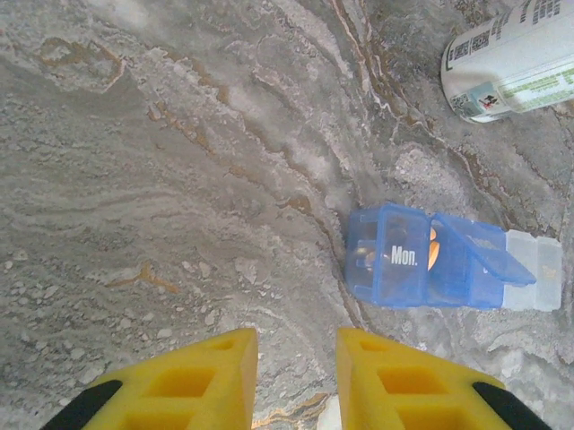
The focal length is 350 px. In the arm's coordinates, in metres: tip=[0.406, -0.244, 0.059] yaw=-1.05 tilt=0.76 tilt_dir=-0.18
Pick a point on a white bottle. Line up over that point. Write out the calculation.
White bottle: pixel (511, 64)
Going straight down, the gripper lands at: (239, 322)
Error right in the image: about 0.114 m
Error up in the image: about 0.111 m
Image right, in the arm's axes = (cos(yaw), sin(yaw)) = (cos(-1.05), sin(-1.05)) = (0.498, -0.867)
Image up, in the arm's axes = (-sin(yaw), cos(yaw)) = (0.867, 0.498)
Move = error right * image right + error up * image up = 0.114 * (0.498, -0.867) + 0.111 * (0.867, 0.498) = (0.153, -0.044) m
Target = tip + move = (0.406, -0.244) + (0.153, -0.044) = (0.559, -0.288) m
Distance to move = sqrt(0.153^2 + (-0.044)^2) = 0.159 m
Lined up to begin with (within 0.02 m)? 0.159 >= 0.02, so no
